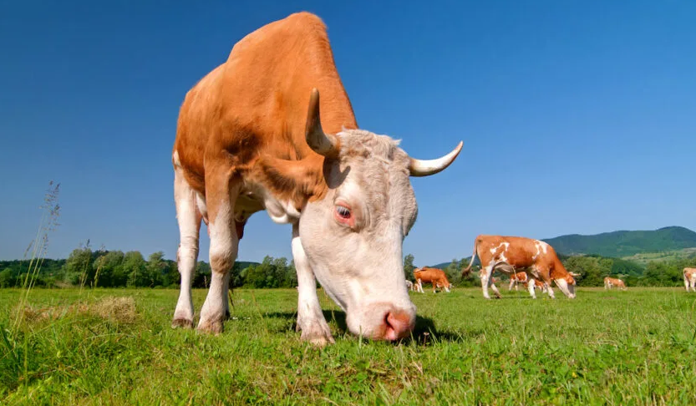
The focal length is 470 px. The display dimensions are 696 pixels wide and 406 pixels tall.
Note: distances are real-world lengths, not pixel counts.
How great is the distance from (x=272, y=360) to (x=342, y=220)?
4.64 ft

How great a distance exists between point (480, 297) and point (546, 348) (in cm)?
1643

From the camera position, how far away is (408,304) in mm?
3836

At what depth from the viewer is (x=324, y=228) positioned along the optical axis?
14.3 feet

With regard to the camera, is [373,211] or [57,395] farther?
[373,211]

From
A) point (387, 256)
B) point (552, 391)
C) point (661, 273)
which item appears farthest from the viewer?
point (661, 273)

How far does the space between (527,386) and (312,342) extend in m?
2.12

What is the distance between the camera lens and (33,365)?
321 centimetres

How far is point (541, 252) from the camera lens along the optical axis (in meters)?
24.0

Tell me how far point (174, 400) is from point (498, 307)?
375 inches

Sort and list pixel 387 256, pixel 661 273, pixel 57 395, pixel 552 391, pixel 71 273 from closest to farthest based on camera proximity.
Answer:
pixel 552 391
pixel 57 395
pixel 387 256
pixel 71 273
pixel 661 273

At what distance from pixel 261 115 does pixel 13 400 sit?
11.8 ft

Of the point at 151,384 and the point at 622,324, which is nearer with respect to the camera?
the point at 151,384

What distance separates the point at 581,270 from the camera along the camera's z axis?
6753 centimetres

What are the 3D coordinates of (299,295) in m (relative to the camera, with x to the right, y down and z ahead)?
(-0.53, 1.02, 5.20)

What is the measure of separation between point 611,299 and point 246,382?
1440 cm

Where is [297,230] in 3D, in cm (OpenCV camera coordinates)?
(-60, 32, 558)

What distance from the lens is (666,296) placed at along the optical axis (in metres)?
13.6

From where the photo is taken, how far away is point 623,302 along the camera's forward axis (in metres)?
11.6

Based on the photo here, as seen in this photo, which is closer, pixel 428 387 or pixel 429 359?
pixel 428 387

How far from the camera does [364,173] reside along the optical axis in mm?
4246

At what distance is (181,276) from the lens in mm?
6909

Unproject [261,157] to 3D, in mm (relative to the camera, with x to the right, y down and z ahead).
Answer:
(-909, -480, 4947)
